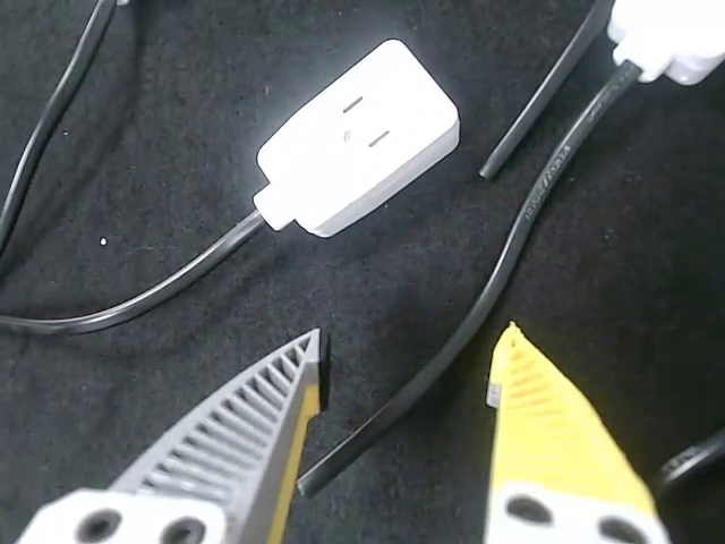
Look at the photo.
Q: What's the distance to the spot at pixel (x=441, y=482) from the camera position in mm? Reply in plain English.
A: I'd estimate 134 mm.
Q: Is the spot at pixel (x=614, y=375) nearer to the camera than the spot at pixel (x=246, y=288), or the other way round? Reply in plain English.
A: The spot at pixel (x=614, y=375) is nearer the lens.
Q: Camera distance of the socket at (x=357, y=136) in mm? Reply in plain English.
A: Roughly 132 mm from the viewpoint.
Q: what is distance of the spot at pixel (x=343, y=302) to the camera
(Unit: mm) Reply in plain English.
A: The spot at pixel (x=343, y=302) sits about 147 mm away.
Q: Is the spot at pixel (x=316, y=163) less than 60 mm away from where the picture was taken? Answer yes or no.
A: no
